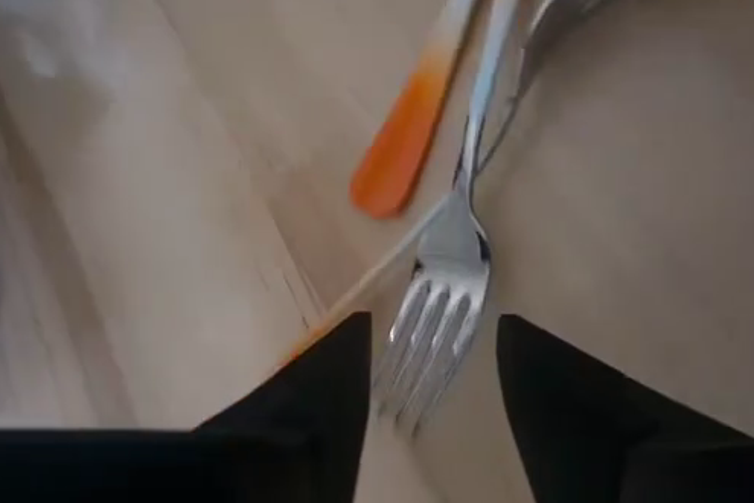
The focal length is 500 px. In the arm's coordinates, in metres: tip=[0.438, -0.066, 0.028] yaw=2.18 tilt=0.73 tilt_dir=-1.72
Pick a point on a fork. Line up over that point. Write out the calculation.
Fork: at (440, 287)
Spot straight below the gripper: (497, 336)
Error right in the picture ≈ -0.012 m
Error up in the picture ≈ 0.014 m
Picture right, in the arm's axes = (cos(yaw), sin(yaw)) = (cos(2.18), sin(2.18)) = (-0.572, 0.820)
Picture up, in the arm's axes = (-sin(yaw), cos(yaw)) = (-0.820, -0.572)
Move = error right × picture right + error up × picture up = -0.012 × (-0.572, 0.820) + 0.014 × (-0.820, -0.572) = (-0.005, -0.018) m
Target = tip + move = (0.438, -0.066) + (-0.005, -0.018) = (0.433, -0.084) m
Distance to move = √((-0.005)² + (-0.018)²) = 0.019 m
Lined up before the move (within 0.02 m)? 0.019 < 0.02, so yes
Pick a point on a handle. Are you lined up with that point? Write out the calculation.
Handle: at (404, 121)
Spot straight below the gripper: (497, 336)
Error right in the picture ≈ -0.024 m
Error up in the picture ≈ 0.065 m
Picture right, in the arm's axes = (cos(yaw), sin(yaw)) = (cos(2.18), sin(2.18)) = (-0.572, 0.820)
Picture up, in the arm's axes = (-sin(yaw), cos(yaw)) = (-0.820, -0.572)
Move = error right × picture right + error up × picture up = -0.024 × (-0.572, 0.820) + 0.065 × (-0.820, -0.572) = (-0.040, -0.057) m
Target = tip + move = (0.438, -0.066) + (-0.040, -0.057) = (0.398, -0.123) m
Distance to move = √((-0.040)² + (-0.057)²) = 0.070 m
Lined up (within 0.02 m)? 0.070 ≥ 0.02, so no
